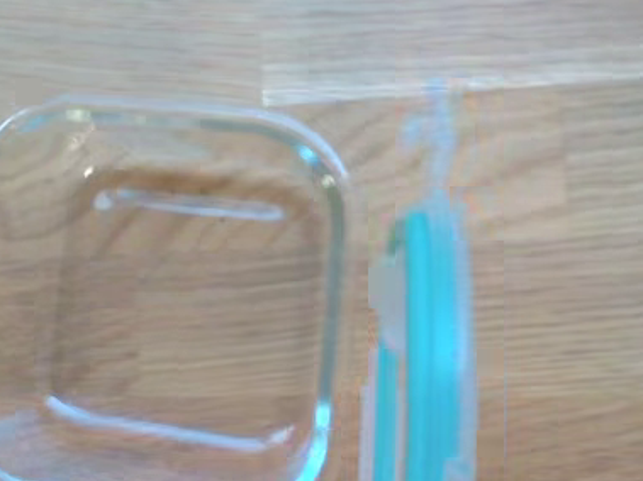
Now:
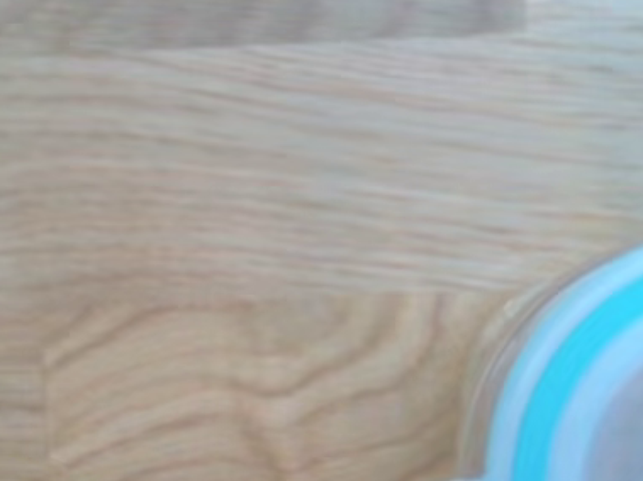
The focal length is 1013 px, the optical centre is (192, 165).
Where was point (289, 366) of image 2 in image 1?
[6, 161]
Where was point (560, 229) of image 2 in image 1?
[143, 84]
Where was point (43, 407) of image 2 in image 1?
out of view
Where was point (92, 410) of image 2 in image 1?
out of view
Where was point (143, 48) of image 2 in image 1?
out of view
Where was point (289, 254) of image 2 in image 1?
[7, 102]
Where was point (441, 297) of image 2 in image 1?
[83, 122]
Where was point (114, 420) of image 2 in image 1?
out of view
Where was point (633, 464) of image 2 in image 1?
[177, 208]
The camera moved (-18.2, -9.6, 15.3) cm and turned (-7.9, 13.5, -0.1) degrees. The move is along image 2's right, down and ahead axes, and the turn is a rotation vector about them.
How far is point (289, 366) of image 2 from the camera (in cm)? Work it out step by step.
Same point in image 1: (6, 161)
Lens distortion: small
Without the rotation = (6, 161) rotated by (7.9, -13.5, 0.1) degrees = (-261, 13)
Disparity in x = -261 - 289 = -550 px
Pixels from centre = -261 - 192 = -453 px
Depth = (focal length * move right - pixels from centre * move ahead) / disparity = (1013 * (-18.2) - (-453) * 15.3) / (-550) = (-18436.6 - (-6930.9)) / (-550) = -11505.7 / (-550) = 20.9 cm
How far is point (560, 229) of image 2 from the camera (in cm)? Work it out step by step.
Same point in image 1: (143, 84)
Lens distortion: small
Without the rotation = (143, 84) rotated by (7.9, -13.5, 0.1) degrees = (-108, -66)
Disparity in x = -108 - 560 = -668 px
Pixels from centre = -108 - 192 = -300 px
Depth = (focal length * move right - pixels from centre * move ahead) / disparity = (1013 * (-18.2) - (-300) * 15.3) / (-668) = (-18436.6 - (-4590)) / (-668) = -13846.6 / (-668) = 20.7 cm
